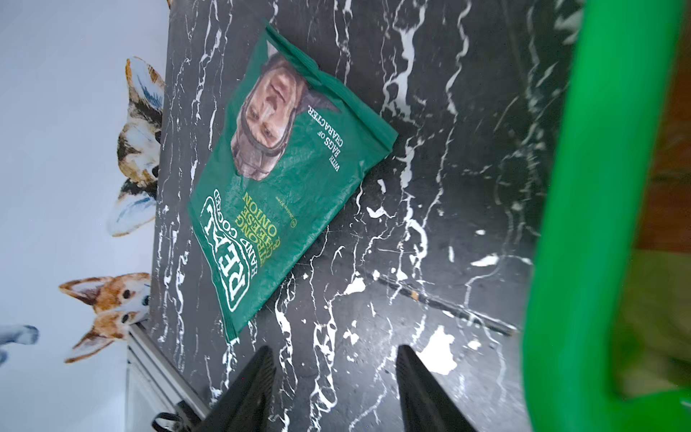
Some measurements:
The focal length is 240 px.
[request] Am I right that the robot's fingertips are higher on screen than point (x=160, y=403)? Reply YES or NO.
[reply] YES
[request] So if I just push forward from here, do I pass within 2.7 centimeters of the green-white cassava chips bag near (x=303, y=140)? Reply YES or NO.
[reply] NO
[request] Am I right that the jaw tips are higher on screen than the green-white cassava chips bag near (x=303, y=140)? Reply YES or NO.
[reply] NO
